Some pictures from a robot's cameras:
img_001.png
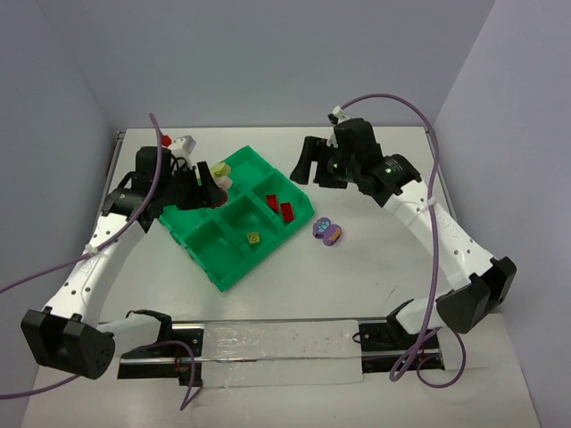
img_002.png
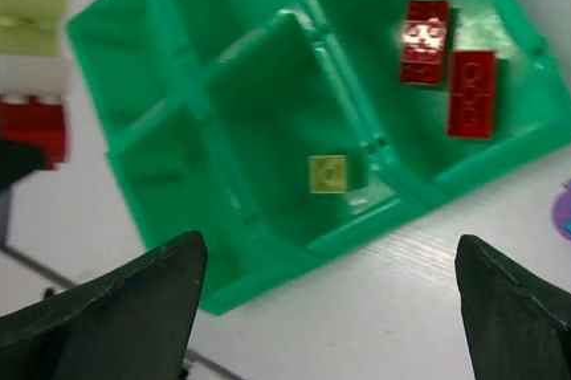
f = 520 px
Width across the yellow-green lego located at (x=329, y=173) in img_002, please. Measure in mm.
around 33 mm

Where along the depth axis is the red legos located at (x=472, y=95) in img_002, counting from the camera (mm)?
around 382 mm

